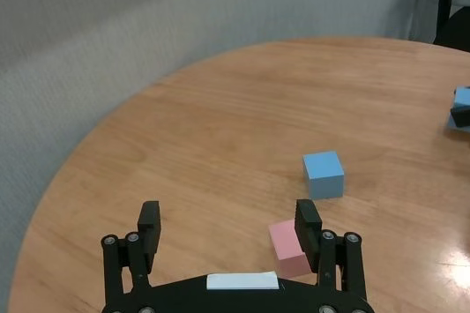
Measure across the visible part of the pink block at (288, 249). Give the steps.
Actual span ≈ 4.1 cm
Edges: (282, 221), (295, 276)
Apparent span = √((295 − 282)² + (276 − 221)²) = 57 px
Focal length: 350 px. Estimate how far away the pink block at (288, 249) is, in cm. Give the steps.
Distance = focal length × actual span / apparent span = 350 × 4.1 / 57 = 25.2 cm
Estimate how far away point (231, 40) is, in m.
0.624
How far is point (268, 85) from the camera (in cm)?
47.0
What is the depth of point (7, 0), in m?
0.362
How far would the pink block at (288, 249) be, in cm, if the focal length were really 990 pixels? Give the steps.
Distance = focal length × actual span / apparent span = 990 × 4.1 / 57 = 71.2 cm
